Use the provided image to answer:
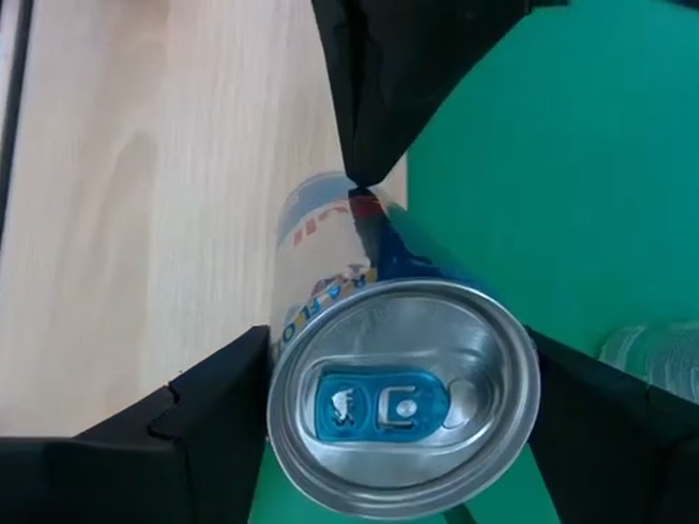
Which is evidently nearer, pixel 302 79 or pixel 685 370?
pixel 685 370

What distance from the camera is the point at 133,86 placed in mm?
243

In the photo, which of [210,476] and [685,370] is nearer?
[210,476]

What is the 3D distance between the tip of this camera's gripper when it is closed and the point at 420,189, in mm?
192

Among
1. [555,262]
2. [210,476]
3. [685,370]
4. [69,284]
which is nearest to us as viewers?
[210,476]

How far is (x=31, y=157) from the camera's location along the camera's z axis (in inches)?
9.48

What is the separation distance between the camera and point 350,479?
8.3cm

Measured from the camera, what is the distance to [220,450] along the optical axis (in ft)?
0.235

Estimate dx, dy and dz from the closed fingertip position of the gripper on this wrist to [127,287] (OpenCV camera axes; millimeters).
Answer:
(-121, -7, 126)

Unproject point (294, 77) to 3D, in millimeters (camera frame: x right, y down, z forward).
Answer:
(-28, -95, 245)

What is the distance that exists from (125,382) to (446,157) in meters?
0.218

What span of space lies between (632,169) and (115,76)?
306 millimetres

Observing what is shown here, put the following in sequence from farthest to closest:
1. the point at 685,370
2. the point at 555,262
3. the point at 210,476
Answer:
the point at 555,262
the point at 685,370
the point at 210,476

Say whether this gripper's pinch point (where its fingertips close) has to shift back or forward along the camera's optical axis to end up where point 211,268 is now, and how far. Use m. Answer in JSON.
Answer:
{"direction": "forward", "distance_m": 0.118}

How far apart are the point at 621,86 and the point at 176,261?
292mm

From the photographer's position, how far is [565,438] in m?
0.082

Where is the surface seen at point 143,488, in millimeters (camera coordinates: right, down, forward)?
(-22, 24, 50)

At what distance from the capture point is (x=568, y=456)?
0.267 feet

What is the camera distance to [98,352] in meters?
0.230

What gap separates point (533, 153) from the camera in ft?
0.962

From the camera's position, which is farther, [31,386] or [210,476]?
[31,386]

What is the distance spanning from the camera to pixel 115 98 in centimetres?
24.2

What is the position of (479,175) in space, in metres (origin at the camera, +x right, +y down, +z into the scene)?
(0.080, -0.053, 0.290)

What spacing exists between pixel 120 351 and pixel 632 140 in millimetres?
323

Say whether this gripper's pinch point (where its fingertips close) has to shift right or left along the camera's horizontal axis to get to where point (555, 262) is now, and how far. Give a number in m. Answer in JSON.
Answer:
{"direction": "right", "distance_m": 0.115}

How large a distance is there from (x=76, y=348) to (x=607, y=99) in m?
0.342

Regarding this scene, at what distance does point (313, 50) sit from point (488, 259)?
15.5cm
